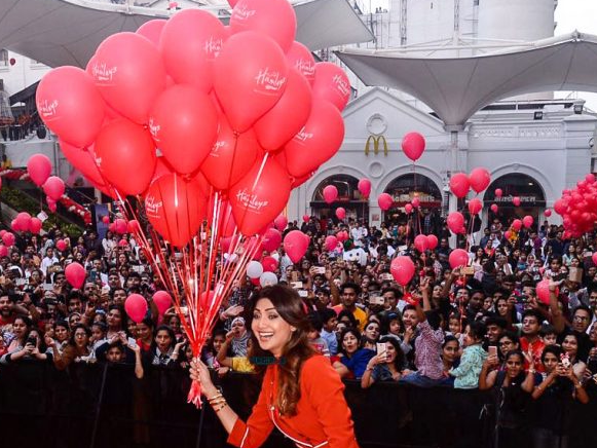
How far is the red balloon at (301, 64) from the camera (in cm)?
483.8
